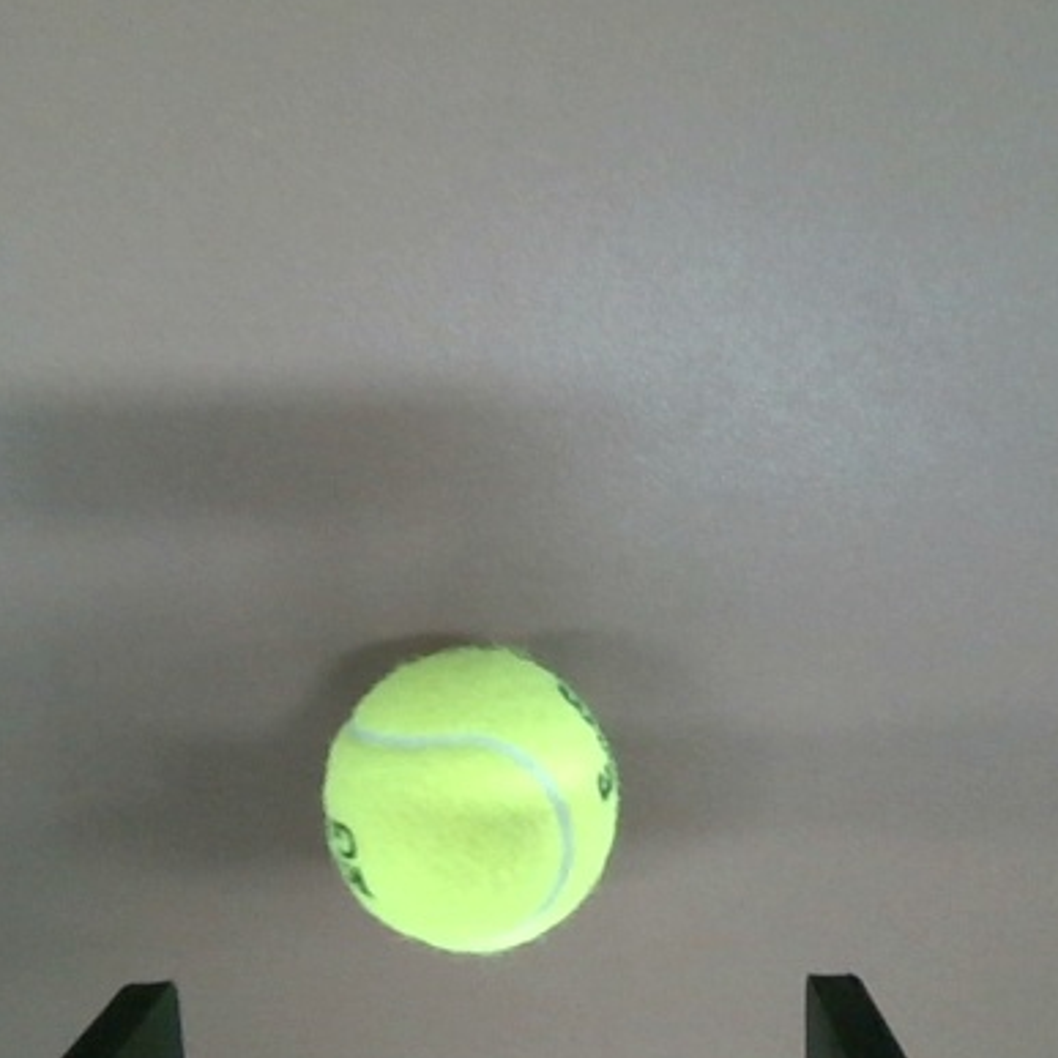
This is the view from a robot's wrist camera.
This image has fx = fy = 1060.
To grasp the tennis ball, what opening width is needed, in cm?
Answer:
6.6 cm.
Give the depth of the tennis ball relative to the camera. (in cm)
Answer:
21.7 cm.
